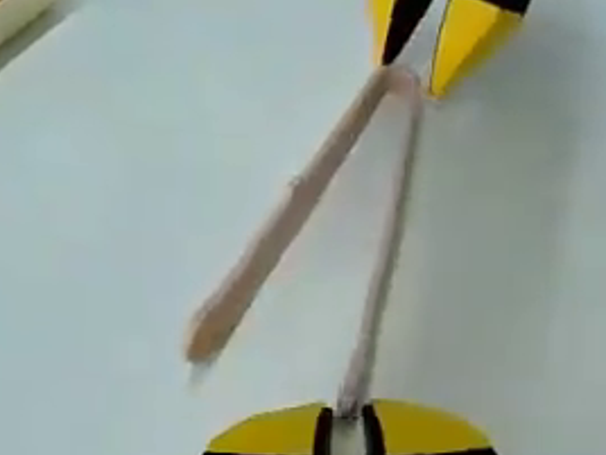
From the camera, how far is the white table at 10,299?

14.5 cm

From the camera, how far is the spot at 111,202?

16.8 cm

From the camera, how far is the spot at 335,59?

21.3 cm

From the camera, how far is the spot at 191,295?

14.7 cm

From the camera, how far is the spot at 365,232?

15.9 cm

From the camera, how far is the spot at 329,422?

10.7 cm

